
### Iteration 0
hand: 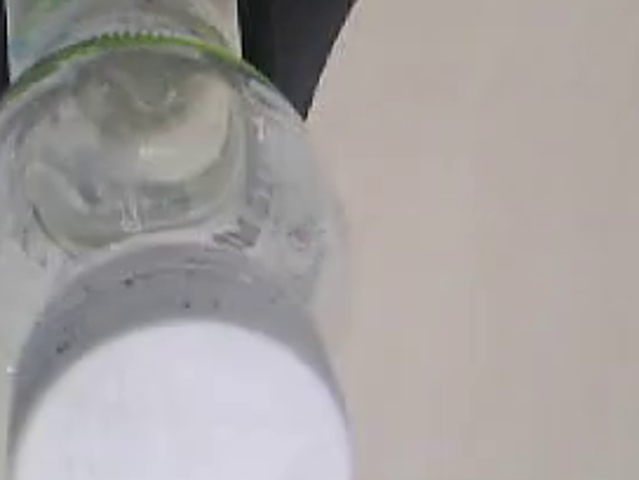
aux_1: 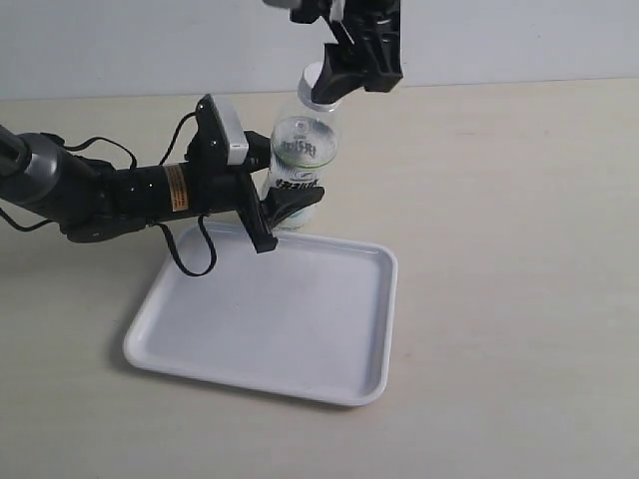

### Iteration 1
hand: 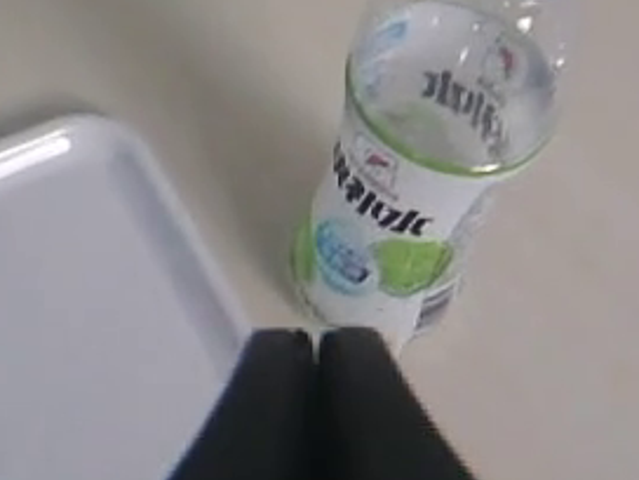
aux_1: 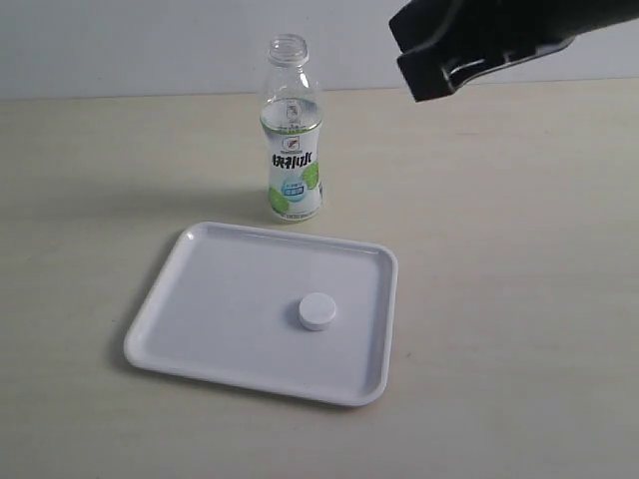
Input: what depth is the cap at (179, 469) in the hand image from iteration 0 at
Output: 13.9 centimeters.
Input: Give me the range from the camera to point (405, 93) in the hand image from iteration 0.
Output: 41.6 centimeters.
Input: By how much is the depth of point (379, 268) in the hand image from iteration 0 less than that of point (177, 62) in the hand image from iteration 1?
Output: 12.6 centimeters.
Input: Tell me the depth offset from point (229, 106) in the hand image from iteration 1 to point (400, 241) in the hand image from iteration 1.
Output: -12.5 centimeters.
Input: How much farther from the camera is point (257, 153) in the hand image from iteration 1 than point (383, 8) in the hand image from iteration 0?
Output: 12.1 centimeters.
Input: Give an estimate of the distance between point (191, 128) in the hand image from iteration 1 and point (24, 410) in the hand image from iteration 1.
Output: 14.7 centimeters.
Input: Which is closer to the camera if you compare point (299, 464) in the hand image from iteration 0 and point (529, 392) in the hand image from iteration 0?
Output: Point (299, 464) in the hand image from iteration 0.
